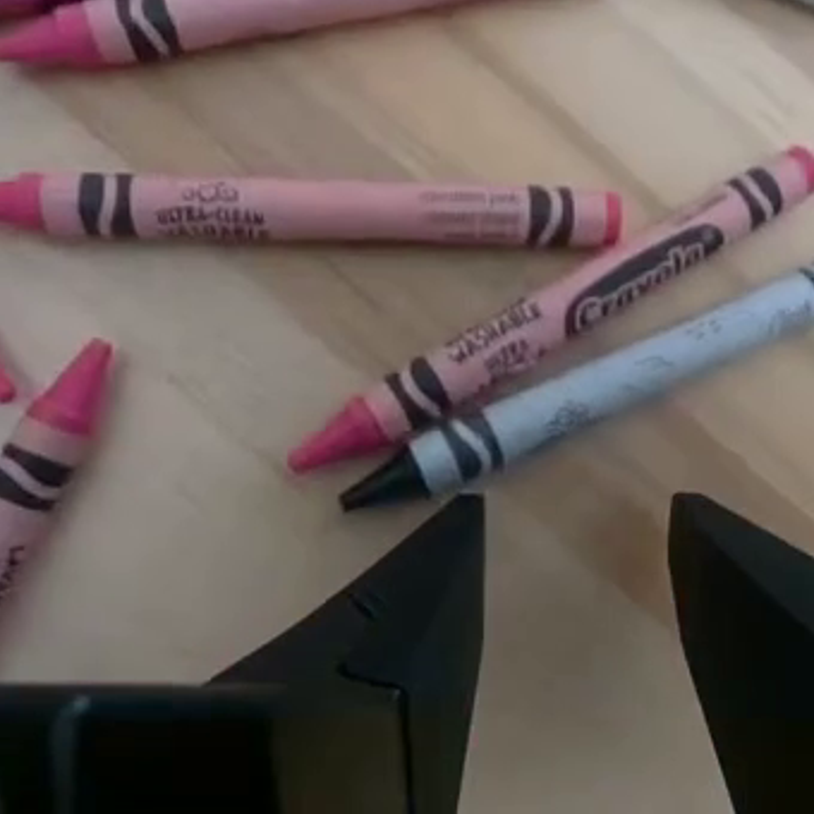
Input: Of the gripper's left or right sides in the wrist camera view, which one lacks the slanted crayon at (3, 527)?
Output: right
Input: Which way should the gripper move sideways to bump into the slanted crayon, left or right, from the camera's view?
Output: left
